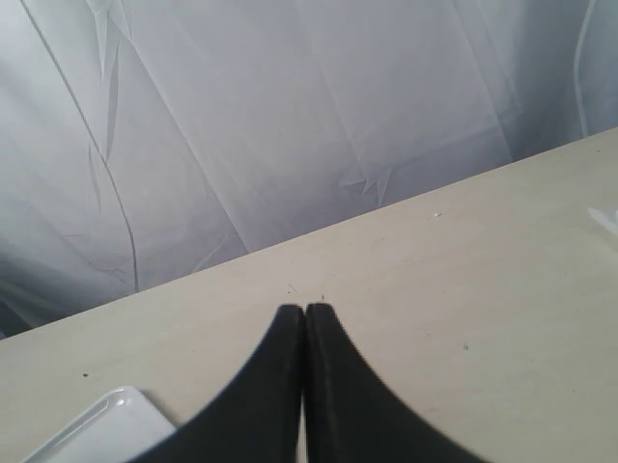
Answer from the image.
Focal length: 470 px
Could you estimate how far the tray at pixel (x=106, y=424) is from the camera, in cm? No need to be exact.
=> Around 47 cm
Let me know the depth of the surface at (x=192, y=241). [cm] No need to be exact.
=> Around 86 cm
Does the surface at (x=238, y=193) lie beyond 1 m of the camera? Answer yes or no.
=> No
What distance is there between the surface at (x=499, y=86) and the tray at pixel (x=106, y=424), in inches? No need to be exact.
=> Around 26 in
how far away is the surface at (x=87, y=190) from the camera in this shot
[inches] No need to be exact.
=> Around 32 in
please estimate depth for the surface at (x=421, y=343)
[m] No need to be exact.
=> Around 0.41 m
